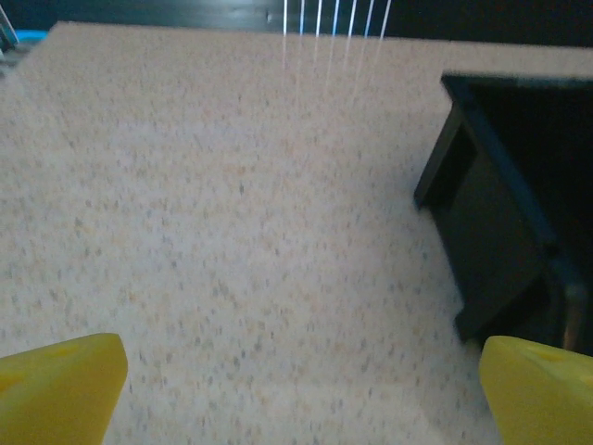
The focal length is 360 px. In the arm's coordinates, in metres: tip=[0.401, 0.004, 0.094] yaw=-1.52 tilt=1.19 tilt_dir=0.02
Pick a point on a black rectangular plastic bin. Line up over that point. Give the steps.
Black rectangular plastic bin: pixel (500, 241)
Going straight down, the gripper lands at: (287, 428)
Gap right in the image ≈ 0.092 m
Gap up in the image ≈ 0.066 m
Image right, in the arm's axes = (cos(yaw), sin(yaw)) = (cos(-1.52), sin(-1.52)) = (0.051, -0.999)
Image up, in the arm's axes = (-sin(yaw), cos(yaw)) = (0.999, 0.051)
Move = gap right * image right + gap up * image up = 0.092 * (0.051, -0.999) + 0.066 * (0.999, 0.051) = (0.071, -0.089) m
New position = tip + move = (0.401, 0.004) + (0.071, -0.089) = (0.472, -0.085) m
Length of the move = sqrt(0.071^2 + (-0.089)^2) = 0.114 m
Already lined up (within 0.02 m)? 0.114 >= 0.02, so no
